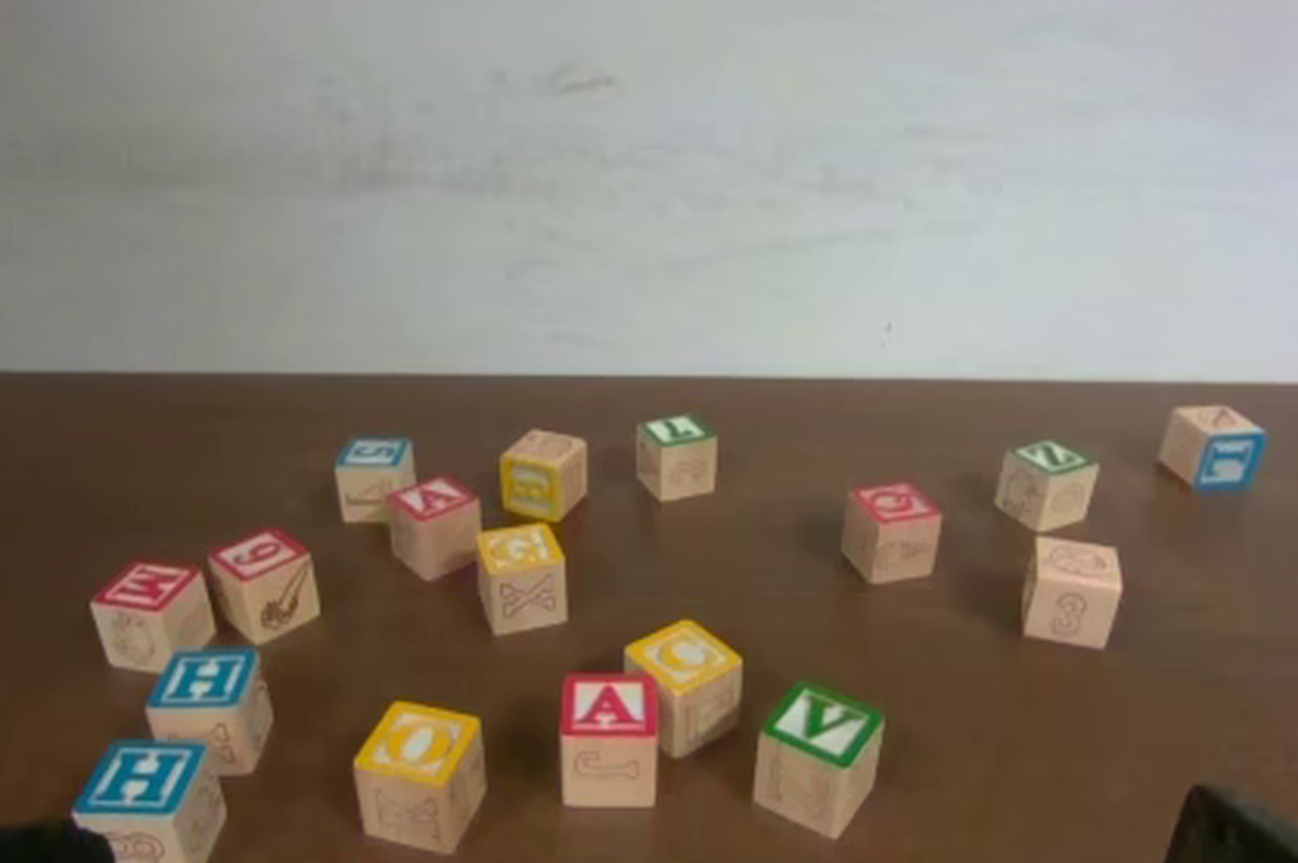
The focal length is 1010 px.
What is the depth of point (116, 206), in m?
0.58
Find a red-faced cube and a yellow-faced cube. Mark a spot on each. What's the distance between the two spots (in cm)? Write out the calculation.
Red-faced cube: pixel (153, 606), depth ≈ 36.8 cm
Yellow-faced cube: pixel (423, 768), depth ≈ 29.5 cm
Difference across the image ≈ 11.9 cm
Depth difference = 36.8 − 29.5 = 7.3 cm
Straight-line distance = √(difference across the image² + depth difference²) = √(11.9² + 7.3²) = 14.0 cm
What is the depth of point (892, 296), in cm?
59.3
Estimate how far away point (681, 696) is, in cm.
32.8
